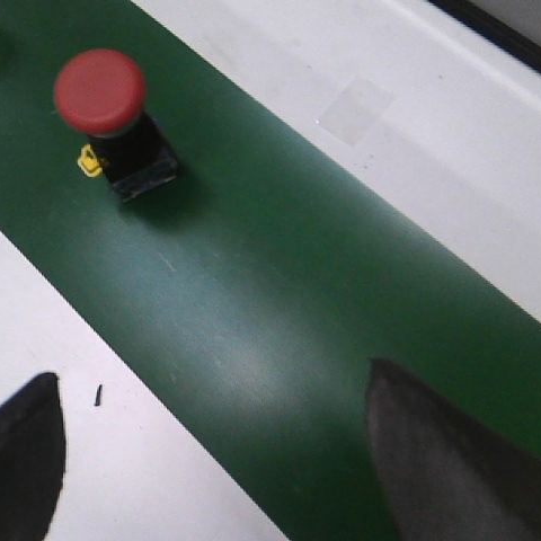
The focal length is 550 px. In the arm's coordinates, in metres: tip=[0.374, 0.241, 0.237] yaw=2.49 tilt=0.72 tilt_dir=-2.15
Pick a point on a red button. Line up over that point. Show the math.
Red button: pixel (102, 83)
Where the gripper would land: (243, 440)
Gap right in the image ≈ -0.046 m
Gap up in the image ≈ 0.125 m
Image right, in the arm's axes = (cos(yaw), sin(yaw)) = (cos(2.49), sin(2.49)) = (-0.795, 0.606)
Image up, in the arm's axes = (-sin(yaw), cos(yaw)) = (-0.606, -0.795)
Move = gap right × image right + gap up × image up = -0.046 × (-0.795, 0.606) + 0.125 × (-0.606, -0.795) = (-0.039, -0.127) m
New position = tip + move = (0.374, 0.241) + (-0.039, -0.127) = (0.335, 0.114) m
Length of the move = √((-0.039)² + (-0.127)²) = 0.133 m
Lined up before the move (within 0.02 m)? 0.133 ≥ 0.02, so no
